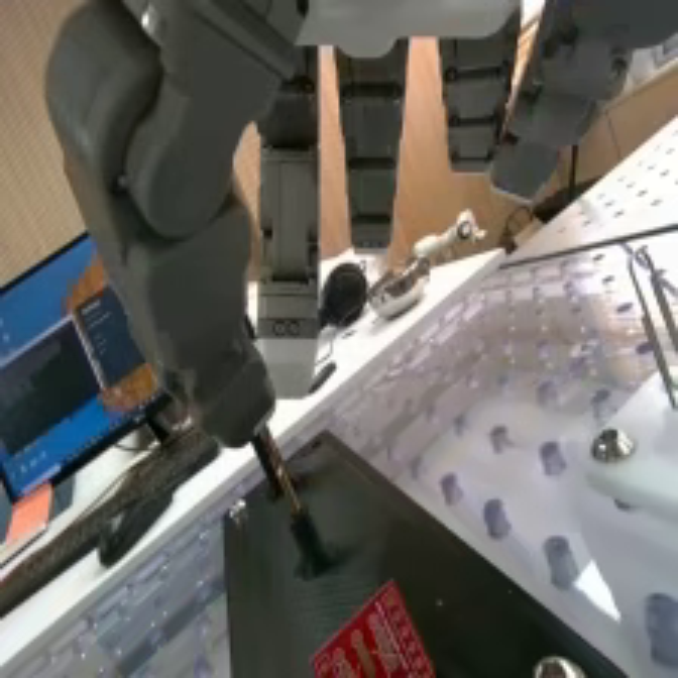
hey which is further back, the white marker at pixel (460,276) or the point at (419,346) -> not in the image
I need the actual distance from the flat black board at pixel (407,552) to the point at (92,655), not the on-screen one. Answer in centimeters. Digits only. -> 18.2
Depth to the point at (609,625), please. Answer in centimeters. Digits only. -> 8.2
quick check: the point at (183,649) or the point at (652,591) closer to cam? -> point at (652,591)
